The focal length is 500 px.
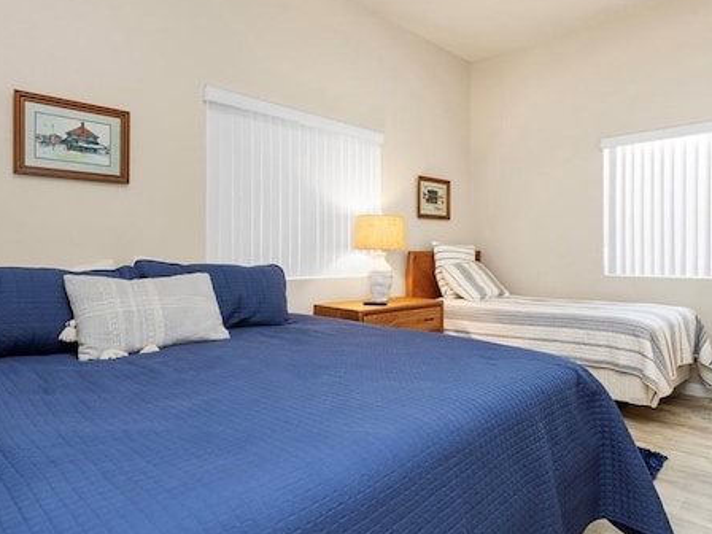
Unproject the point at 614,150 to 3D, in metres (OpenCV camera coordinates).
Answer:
(1.98, -0.89, 3.66)

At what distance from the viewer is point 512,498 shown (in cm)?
118

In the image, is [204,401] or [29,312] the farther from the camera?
[29,312]

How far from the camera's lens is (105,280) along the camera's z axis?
1914 millimetres

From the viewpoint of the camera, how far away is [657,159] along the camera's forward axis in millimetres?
3452

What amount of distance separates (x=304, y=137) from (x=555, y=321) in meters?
1.99

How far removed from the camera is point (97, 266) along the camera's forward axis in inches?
95.3

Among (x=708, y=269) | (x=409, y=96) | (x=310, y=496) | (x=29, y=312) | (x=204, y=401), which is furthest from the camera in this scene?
(x=409, y=96)

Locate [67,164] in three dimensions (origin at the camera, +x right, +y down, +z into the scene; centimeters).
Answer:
(-128, -46, 234)

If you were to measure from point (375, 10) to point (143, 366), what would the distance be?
3083mm

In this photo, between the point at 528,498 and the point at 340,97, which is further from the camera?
the point at 340,97

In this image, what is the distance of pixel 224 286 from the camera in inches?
90.6

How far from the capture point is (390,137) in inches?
151

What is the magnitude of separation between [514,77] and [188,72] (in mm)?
2798

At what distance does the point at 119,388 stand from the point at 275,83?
226cm

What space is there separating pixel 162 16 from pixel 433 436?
2.55 m

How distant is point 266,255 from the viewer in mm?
3099

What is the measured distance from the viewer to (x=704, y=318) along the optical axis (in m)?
3.21

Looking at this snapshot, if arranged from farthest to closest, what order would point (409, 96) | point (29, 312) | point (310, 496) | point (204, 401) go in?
point (409, 96) > point (29, 312) > point (204, 401) > point (310, 496)

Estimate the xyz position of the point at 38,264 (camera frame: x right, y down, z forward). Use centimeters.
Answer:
(-135, -1, 226)

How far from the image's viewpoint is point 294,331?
7.13ft

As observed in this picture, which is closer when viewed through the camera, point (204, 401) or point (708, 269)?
point (204, 401)

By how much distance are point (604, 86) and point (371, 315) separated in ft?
8.37
